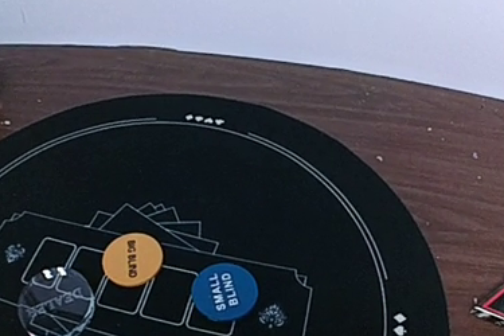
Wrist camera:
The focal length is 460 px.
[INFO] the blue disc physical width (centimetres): 4.8
